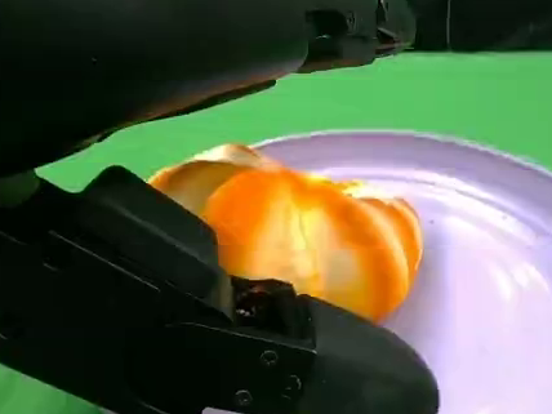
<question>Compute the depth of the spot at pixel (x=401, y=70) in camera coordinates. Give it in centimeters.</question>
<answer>about 42.7 centimeters</answer>
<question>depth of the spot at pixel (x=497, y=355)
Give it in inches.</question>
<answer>about 6.3 inches</answer>
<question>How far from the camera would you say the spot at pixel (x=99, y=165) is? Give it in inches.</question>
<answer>about 12.0 inches</answer>
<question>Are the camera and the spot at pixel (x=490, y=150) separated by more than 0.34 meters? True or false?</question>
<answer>false</answer>
